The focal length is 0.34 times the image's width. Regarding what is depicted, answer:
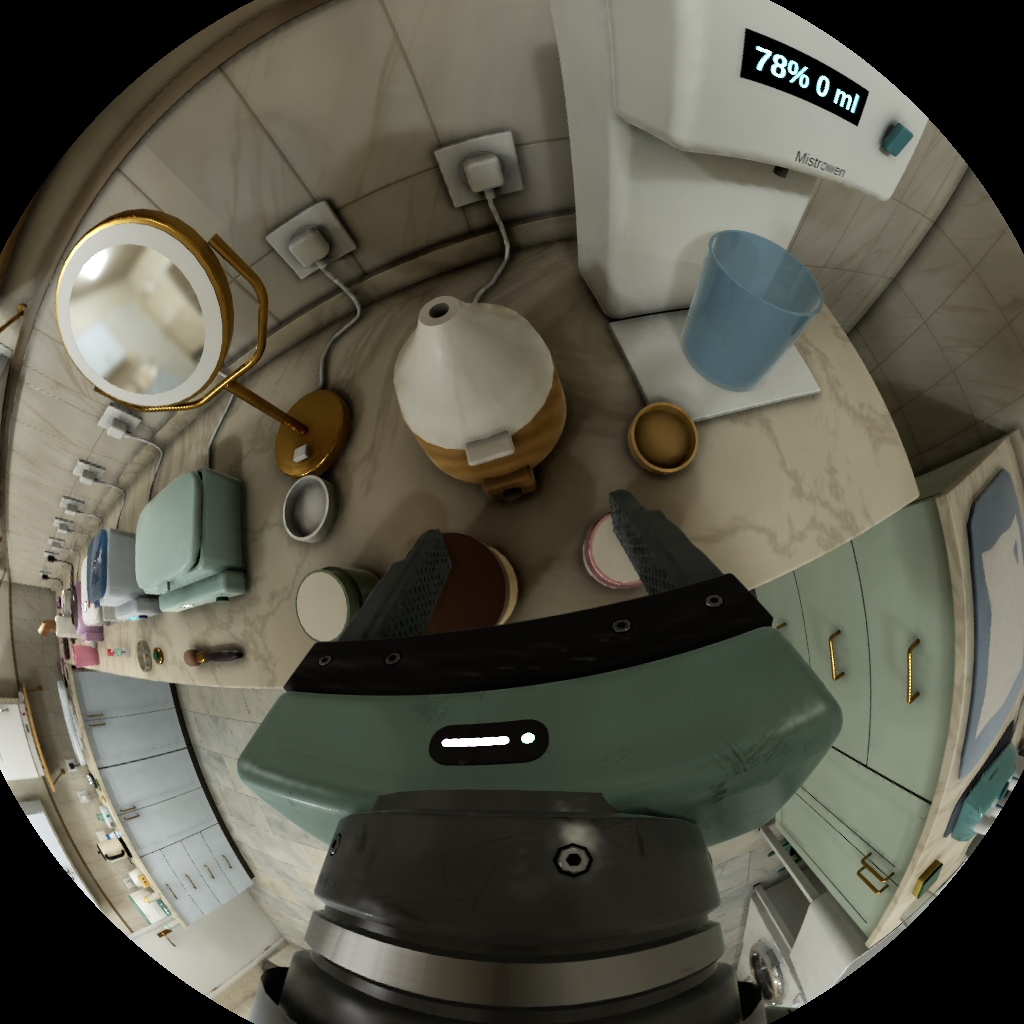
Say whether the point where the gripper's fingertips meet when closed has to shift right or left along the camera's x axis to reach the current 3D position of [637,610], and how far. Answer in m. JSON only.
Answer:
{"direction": "right", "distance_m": 0.018}

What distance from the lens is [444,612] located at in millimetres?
224

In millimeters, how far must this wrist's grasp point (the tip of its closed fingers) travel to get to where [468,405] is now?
79

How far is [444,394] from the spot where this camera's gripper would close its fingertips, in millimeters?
91

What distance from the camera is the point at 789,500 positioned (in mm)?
252

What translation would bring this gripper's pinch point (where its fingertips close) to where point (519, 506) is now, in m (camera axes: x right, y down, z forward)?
(-0.002, -0.015, 0.110)

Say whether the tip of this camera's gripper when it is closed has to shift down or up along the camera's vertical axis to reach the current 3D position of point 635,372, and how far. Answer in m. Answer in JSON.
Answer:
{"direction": "up", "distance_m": 0.142}

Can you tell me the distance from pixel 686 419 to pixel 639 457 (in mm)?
57

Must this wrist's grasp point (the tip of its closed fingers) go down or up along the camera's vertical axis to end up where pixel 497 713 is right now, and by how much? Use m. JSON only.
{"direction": "down", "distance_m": 0.023}

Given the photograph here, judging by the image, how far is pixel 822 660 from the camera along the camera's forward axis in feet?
1.85

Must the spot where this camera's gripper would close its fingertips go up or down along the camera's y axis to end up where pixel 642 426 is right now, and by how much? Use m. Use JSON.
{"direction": "up", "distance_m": 0.085}

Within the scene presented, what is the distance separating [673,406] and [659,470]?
57 mm

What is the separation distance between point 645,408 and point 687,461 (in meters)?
0.06

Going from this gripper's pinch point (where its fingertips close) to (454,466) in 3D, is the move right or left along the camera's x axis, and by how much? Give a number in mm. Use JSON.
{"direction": "left", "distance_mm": 50}

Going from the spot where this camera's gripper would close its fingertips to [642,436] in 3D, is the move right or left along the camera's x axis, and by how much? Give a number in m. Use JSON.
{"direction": "right", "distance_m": 0.105}

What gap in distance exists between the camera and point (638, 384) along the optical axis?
0.29 metres

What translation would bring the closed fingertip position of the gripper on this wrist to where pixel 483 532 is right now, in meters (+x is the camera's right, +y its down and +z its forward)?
(-0.033, 0.008, 0.111)

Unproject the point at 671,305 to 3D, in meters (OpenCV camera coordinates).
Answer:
(0.168, -0.218, 0.293)

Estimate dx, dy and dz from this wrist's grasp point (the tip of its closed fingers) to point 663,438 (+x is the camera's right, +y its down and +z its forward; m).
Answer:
(0.124, -0.074, 0.092)

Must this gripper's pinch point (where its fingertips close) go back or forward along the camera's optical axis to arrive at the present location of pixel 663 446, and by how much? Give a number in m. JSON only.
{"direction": "forward", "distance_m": 0.092}
